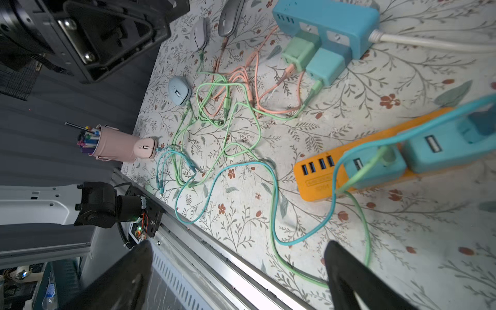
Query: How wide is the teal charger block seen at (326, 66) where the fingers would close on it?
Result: Maybe 4.2 centimeters.
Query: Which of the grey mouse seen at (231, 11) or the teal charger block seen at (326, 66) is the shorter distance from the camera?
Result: The teal charger block sits closer.
